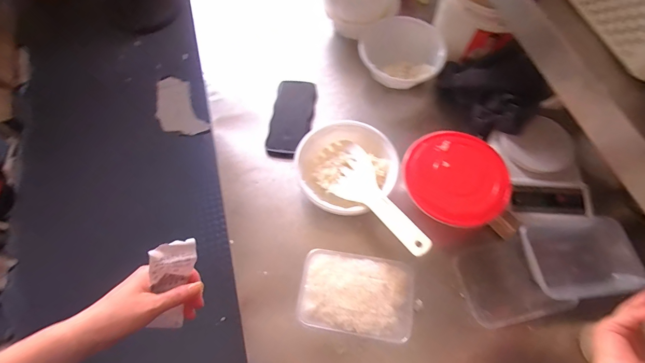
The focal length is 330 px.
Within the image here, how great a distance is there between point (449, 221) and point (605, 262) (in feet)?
0.833

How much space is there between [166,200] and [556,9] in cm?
175.7

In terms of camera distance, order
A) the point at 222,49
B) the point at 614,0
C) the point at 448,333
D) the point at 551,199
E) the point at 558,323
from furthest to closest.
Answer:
the point at 222,49 > the point at 448,333 > the point at 551,199 > the point at 558,323 > the point at 614,0

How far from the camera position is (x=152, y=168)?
1.708 metres

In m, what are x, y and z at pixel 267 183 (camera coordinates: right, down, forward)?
(-0.099, 0.004, 0.584)

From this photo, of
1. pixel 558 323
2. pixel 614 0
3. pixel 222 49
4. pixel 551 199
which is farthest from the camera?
pixel 222 49

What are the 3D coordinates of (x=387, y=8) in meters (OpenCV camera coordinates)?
(0.135, -0.363, 0.680)

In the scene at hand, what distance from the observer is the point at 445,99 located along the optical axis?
66.0 cm

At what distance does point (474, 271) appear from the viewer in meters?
0.517

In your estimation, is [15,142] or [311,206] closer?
[311,206]

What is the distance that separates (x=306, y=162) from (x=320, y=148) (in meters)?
0.034

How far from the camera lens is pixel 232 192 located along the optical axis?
1.880 ft

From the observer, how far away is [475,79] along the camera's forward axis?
0.596 meters

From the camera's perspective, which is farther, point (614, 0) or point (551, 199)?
point (551, 199)

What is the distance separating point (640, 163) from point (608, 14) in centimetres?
14.7

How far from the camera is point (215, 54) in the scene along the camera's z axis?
76.6cm

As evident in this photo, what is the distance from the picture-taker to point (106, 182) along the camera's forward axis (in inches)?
60.83

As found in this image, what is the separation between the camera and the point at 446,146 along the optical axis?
1.740 feet

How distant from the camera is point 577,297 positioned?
0.483 meters

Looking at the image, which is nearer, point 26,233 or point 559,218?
point 559,218

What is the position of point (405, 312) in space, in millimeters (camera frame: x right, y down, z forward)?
(118, 186, 462)

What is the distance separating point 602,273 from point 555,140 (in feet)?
0.719

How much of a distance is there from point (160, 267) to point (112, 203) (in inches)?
56.92
